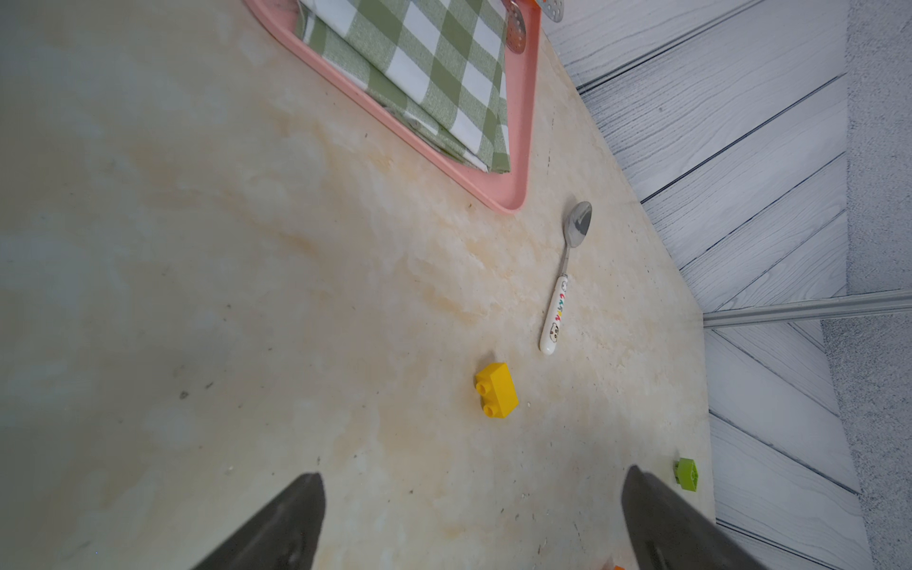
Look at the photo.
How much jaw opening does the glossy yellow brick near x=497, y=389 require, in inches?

Maybe 1.0 in.

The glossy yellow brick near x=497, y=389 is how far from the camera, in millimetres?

Roughly 222 mm.

